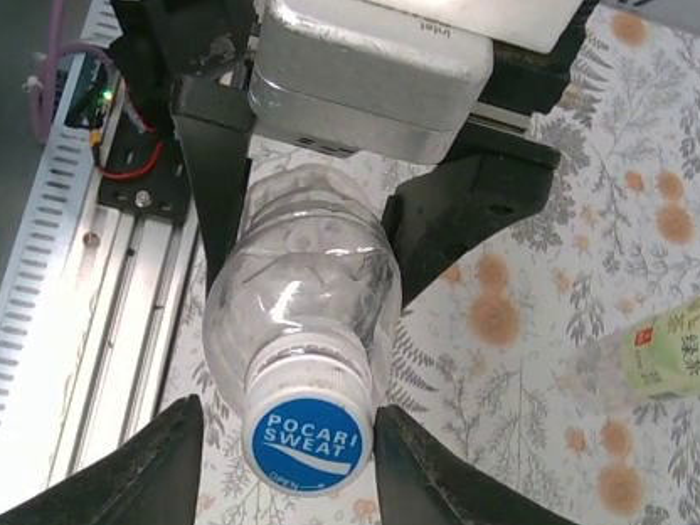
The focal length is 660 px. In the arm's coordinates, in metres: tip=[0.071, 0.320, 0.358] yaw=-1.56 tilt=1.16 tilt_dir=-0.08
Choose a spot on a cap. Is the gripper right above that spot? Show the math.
Cap: at (308, 436)
Going straight down, the gripper lands at: (286, 417)
Gap right in the picture ≈ 0.004 m
Gap up in the picture ≈ -0.005 m
Picture right, in the arm's axes = (cos(yaw), sin(yaw)) = (cos(-1.56), sin(-1.56)) = (0.011, -1.000)
Picture up, in the arm's axes = (-sin(yaw), cos(yaw)) = (1.000, 0.011)
Move = gap right × picture right + gap up × picture up = 0.004 × (0.011, -1.000) + (-0.005) × (1.000, 0.011) = (-0.005, -0.004) m
Target = tip + move = (0.071, 0.320) + (-0.005, -0.004) = (0.066, 0.316) m
Length of the move = √((-0.005)² + (-0.004)²) = 0.006 m
Lined up (within 0.02 m)? 0.006 < 0.02, so yes
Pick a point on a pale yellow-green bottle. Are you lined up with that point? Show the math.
Pale yellow-green bottle: at (695, 344)
Going straight down, the gripper lands at: (286, 417)
Gap right in the picture ≈ 0.308 m
Gap up in the picture ≈ 0.090 m
Picture right, in the arm's axes = (cos(yaw), sin(yaw)) = (cos(-1.56), sin(-1.56)) = (0.011, -1.000)
Picture up, in the arm's axes = (-sin(yaw), cos(yaw)) = (1.000, 0.011)
Move = gap right × picture right + gap up × picture up = 0.308 × (0.011, -1.000) + 0.090 × (1.000, 0.011) = (0.093, -0.307) m
Target = tip + move = (0.071, 0.320) + (0.093, -0.307) = (0.164, 0.013) m
Length of the move = √(0.093² + (-0.307)²) = 0.321 m
Lined up (within 0.02 m)? 0.321 ≥ 0.02, so no
